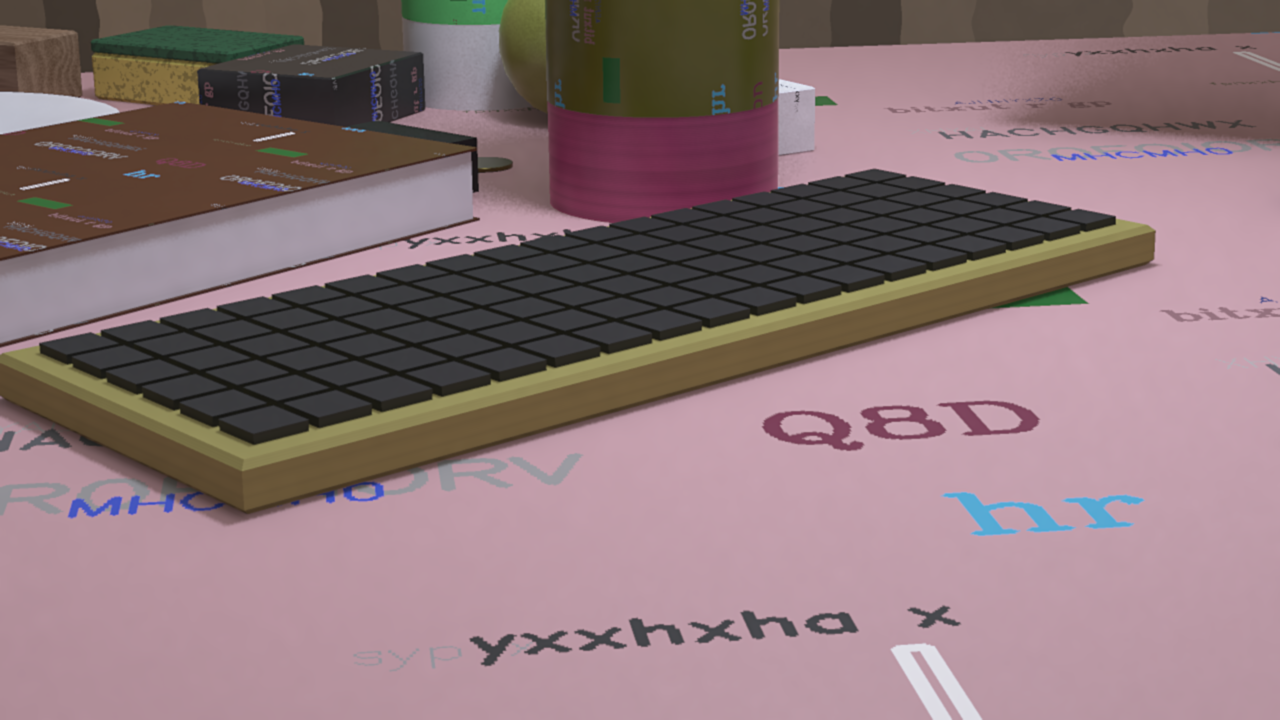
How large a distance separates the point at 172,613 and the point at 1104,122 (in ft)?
2.082

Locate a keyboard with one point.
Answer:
(549, 330)

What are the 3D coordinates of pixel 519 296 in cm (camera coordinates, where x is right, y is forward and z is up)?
(-3.6, 68.2, 1.9)

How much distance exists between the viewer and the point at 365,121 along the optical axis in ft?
3.372

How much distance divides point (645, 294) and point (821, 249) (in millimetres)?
80

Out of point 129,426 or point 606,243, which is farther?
point 606,243

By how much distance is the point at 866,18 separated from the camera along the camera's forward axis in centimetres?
333.0

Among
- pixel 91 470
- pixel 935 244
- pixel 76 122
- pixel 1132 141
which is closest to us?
pixel 91 470

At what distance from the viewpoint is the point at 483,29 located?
1064 millimetres

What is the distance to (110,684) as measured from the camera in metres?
0.461

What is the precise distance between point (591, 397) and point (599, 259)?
11.5 centimetres

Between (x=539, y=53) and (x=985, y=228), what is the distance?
1.016ft

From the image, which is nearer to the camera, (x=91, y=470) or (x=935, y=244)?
(x=91, y=470)

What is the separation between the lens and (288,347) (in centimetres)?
63.2

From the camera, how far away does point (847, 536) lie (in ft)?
1.755

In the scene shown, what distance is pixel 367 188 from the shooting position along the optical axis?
0.808 m

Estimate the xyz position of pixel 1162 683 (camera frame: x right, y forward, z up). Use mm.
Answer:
(103, 455, -64)

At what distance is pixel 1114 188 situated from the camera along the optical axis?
894 mm
